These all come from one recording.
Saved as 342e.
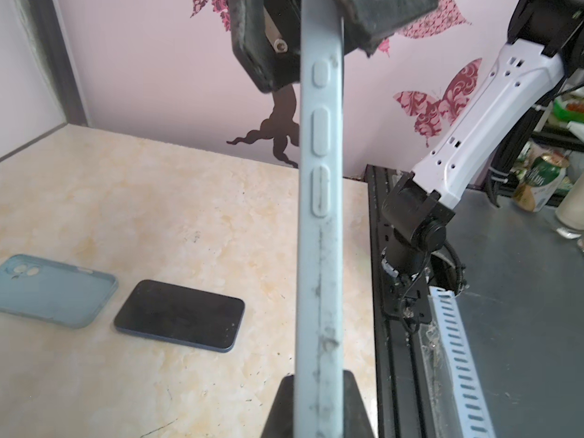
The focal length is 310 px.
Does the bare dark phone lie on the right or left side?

Left

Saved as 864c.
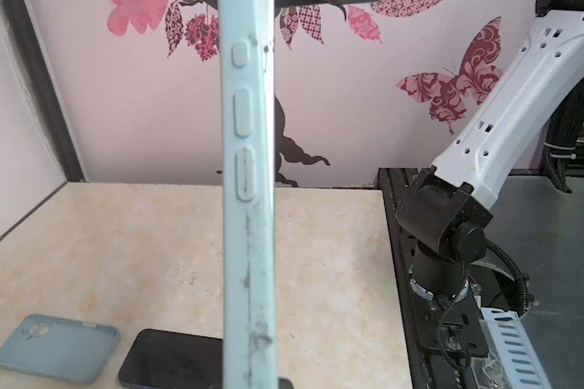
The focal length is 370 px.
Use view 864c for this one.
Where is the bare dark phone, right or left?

Left

